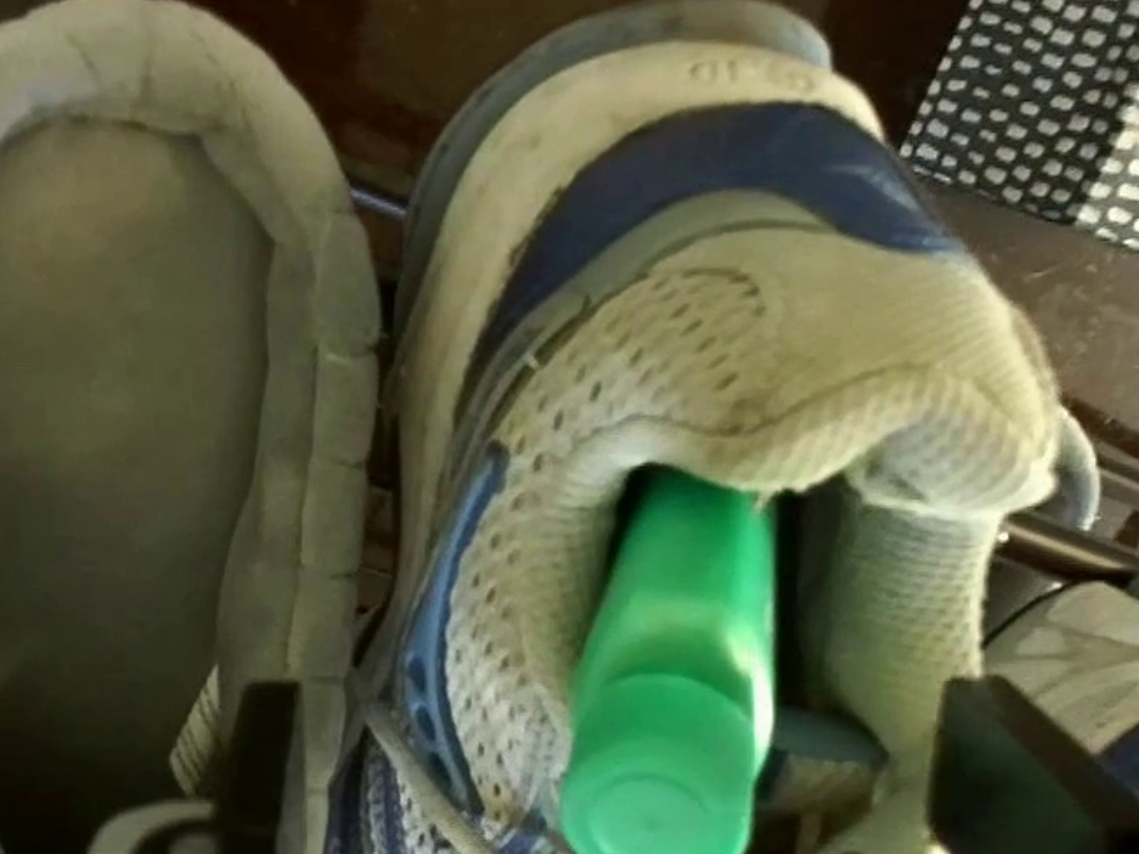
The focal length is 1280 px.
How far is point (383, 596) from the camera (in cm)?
23.3
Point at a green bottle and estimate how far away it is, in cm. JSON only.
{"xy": [676, 659], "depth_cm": 15.7}
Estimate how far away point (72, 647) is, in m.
0.24
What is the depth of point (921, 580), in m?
0.20
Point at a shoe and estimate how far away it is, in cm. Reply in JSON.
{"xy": [699, 306], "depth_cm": 15.8}
